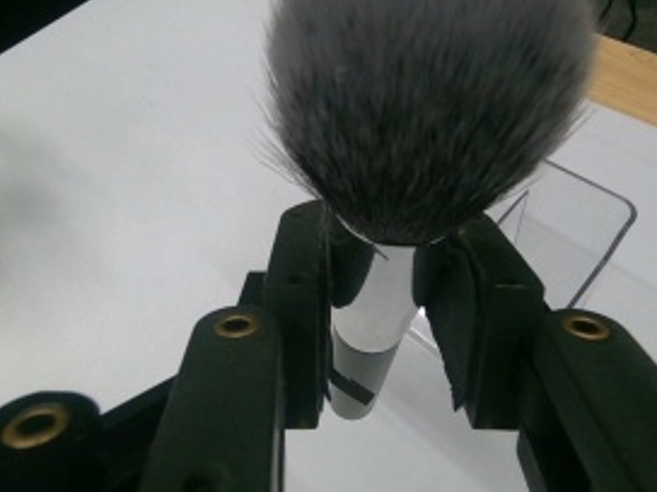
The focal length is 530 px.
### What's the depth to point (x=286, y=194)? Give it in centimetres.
34.9 cm

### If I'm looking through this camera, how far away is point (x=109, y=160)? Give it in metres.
0.392 m

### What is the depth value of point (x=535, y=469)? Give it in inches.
2.9 in

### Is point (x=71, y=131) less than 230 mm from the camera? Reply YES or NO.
NO

